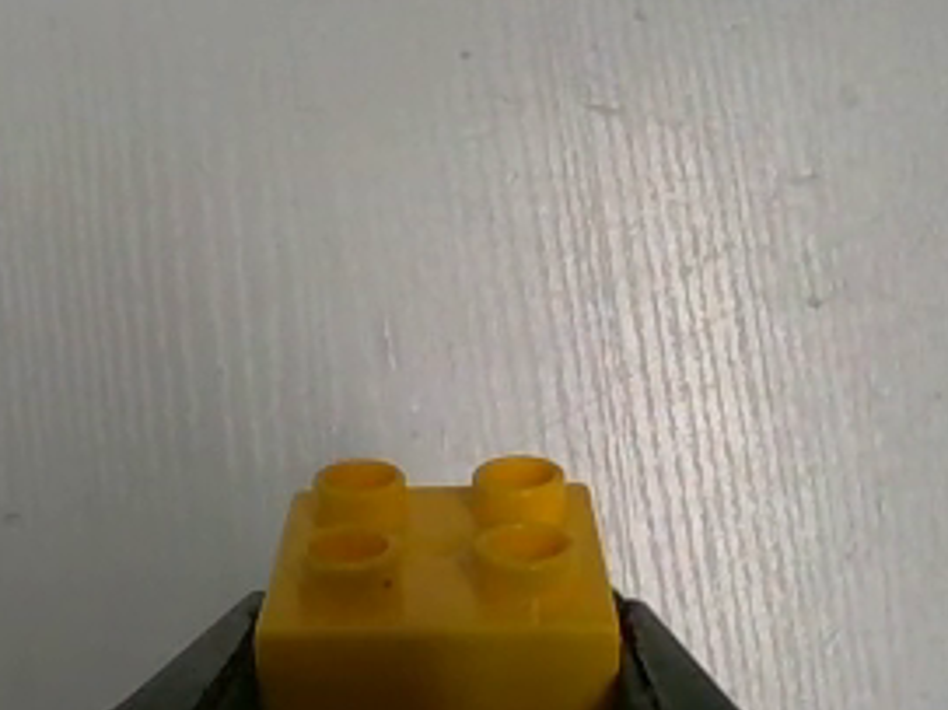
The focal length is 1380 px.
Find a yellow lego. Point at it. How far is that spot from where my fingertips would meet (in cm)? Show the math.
Where the fingertips would meet: pixel (450, 631), depth ≈ 14.9 cm
Yellow lego: pixel (442, 641), depth ≈ 11.9 cm
Ahead = object depth - fingertip depth = 11.9 - 14.9 = -3.0 cm
Right of the fingertips ≈ 0.1 cm
Down from the fingertips ≈ -0.2 cm
Total distance = √(ahead² + right² + down²) = √((-3.0)² + 0.1² + (-0.2)²) = 3.0 cm
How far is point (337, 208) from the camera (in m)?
0.262
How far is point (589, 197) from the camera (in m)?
0.265
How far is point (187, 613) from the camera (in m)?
0.260
